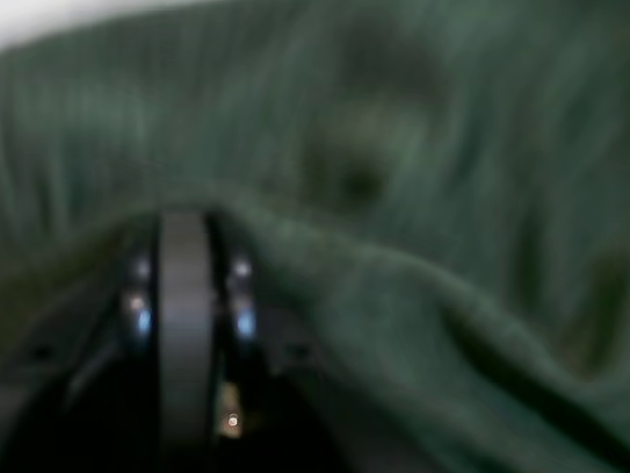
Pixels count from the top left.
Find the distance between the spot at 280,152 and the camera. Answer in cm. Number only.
13.1
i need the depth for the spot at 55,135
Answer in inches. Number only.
5.2
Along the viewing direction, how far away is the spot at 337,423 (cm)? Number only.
7.4
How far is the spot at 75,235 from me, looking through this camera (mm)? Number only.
129
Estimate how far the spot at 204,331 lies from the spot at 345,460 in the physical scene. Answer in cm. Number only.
3.6
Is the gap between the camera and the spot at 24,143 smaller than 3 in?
No
